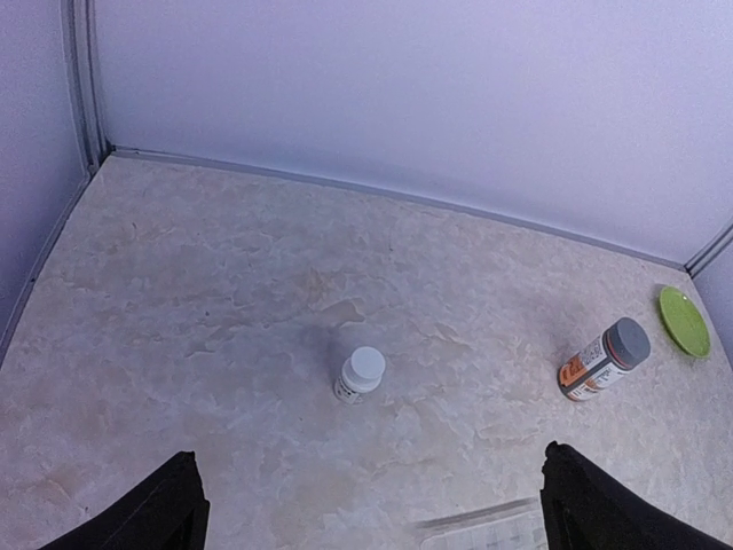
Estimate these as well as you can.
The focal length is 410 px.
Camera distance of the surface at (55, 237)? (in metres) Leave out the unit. 0.370
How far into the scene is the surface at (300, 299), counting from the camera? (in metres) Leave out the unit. 0.404
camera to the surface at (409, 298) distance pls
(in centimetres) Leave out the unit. 44.3
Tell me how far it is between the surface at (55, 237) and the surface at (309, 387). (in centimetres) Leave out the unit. 34.1
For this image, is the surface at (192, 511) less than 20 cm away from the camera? Yes
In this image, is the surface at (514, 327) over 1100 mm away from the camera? No
